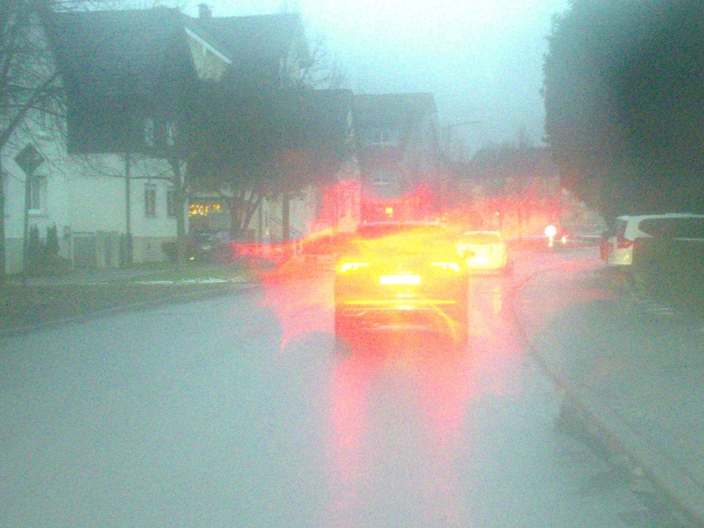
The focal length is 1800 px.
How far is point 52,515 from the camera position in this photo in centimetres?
983

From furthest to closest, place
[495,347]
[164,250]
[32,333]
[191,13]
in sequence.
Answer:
[164,250] → [191,13] → [32,333] → [495,347]

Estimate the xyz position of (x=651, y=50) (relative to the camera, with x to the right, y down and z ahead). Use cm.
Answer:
(670, -474, 4021)

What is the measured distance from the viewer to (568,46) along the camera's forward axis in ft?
138

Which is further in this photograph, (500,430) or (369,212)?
(369,212)

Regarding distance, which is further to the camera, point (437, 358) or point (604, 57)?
point (604, 57)

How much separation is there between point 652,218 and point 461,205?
1562cm

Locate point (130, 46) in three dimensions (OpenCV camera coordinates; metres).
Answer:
(-4.78, -4.68, 38.93)

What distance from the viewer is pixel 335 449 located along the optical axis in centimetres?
1260

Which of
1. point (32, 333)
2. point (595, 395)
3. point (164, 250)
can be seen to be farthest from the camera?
point (164, 250)

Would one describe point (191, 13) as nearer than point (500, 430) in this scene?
No

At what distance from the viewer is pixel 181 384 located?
1771 cm

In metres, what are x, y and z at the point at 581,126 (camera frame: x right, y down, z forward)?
(5.33, -3.17, 41.70)

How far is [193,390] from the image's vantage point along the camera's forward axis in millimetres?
16943

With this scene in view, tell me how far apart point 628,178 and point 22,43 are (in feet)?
55.0

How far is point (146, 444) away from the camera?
12.9m

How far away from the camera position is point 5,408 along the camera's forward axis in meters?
15.7

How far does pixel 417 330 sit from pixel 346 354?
0.95 m

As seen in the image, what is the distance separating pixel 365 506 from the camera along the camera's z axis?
10286 mm

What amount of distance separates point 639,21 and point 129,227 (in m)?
35.5

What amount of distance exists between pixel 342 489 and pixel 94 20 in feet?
106

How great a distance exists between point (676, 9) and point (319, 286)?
775 inches

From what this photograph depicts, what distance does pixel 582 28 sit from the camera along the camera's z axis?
138 feet
